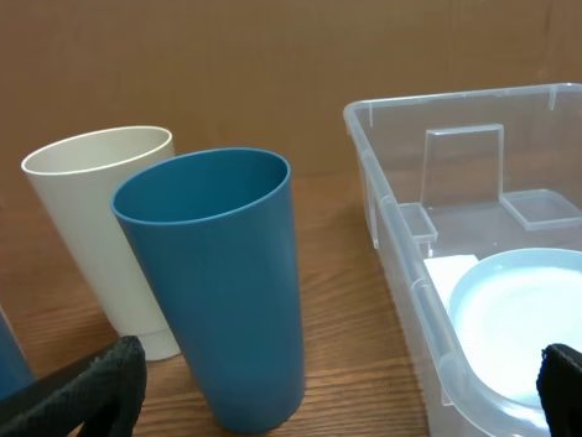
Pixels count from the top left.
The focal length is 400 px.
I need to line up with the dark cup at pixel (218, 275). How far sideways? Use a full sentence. Measured sideways from the fingers, the position of the dark cup at pixel (218, 275) is 5.8 cm to the left.
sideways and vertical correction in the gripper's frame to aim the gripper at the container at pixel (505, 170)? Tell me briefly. You'd move 19.3 cm to the right and 9.3 cm down.
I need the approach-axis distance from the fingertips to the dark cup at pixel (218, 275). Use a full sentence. Looking down the gripper's axis, the fingertips are behind the dark cup at pixel (218, 275) by 8.4 cm.
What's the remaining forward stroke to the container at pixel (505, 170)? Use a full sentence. In the pointing direction, the distance still to close between the jaws and the container at pixel (505, 170) is 39.1 cm.
